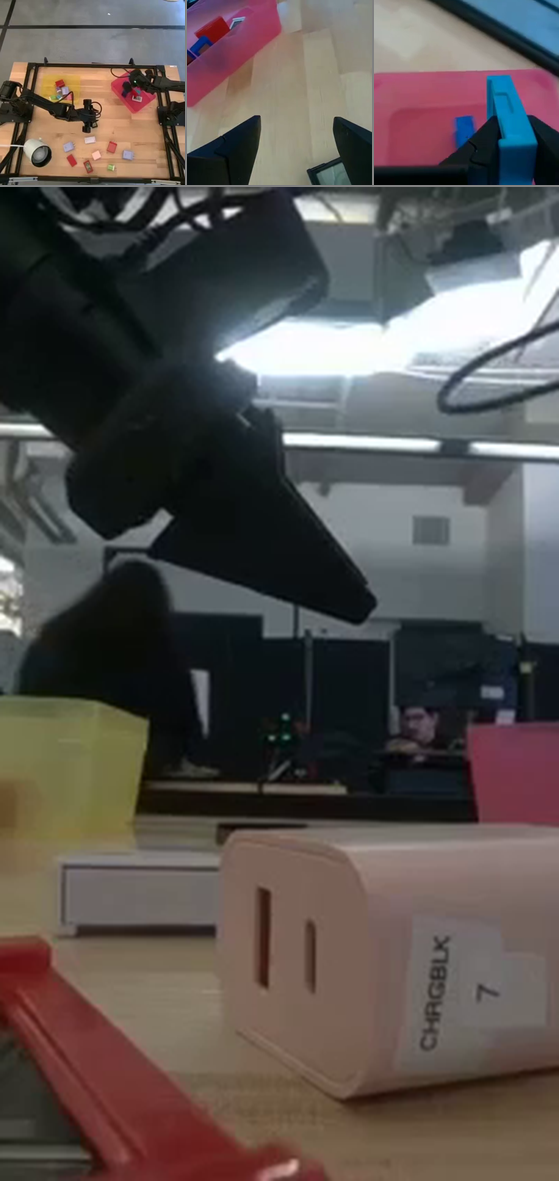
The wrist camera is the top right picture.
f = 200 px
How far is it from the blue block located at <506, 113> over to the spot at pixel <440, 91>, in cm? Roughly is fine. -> 14 cm
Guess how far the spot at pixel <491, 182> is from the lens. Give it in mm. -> 69 mm
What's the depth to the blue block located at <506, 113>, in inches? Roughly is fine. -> 4 in
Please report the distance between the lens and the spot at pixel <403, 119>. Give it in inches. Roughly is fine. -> 9 in
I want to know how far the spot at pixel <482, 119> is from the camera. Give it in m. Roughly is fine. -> 0.24 m
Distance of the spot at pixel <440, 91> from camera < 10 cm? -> no
